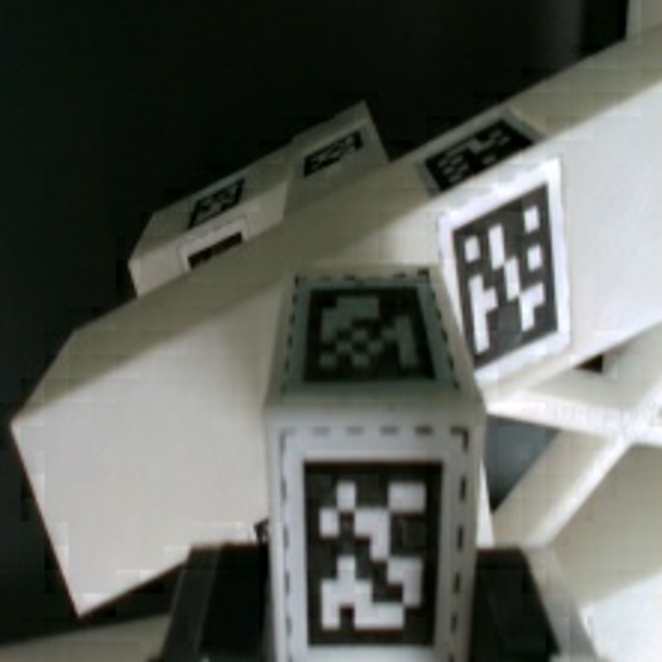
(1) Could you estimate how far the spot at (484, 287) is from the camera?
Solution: 0.112 m
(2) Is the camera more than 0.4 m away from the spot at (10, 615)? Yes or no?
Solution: No
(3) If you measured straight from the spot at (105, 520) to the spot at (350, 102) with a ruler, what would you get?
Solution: 0.123 m
